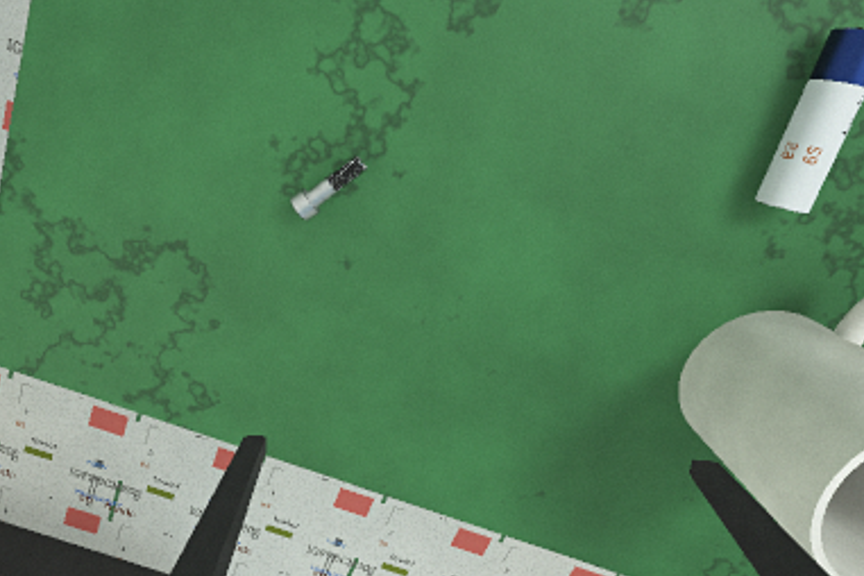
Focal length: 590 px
The mug sits five inches from the gripper's fingertips.
The battery sits seven inches from the gripper's fingertips.
Taken left-right from the claw, the bolt is located two inches left.
Along its own axes, the gripper should go toward the surface at x=361, y=26 by one inch left and four inches up.
From the hand's current position, the surface at x=726, y=137 is to the right.
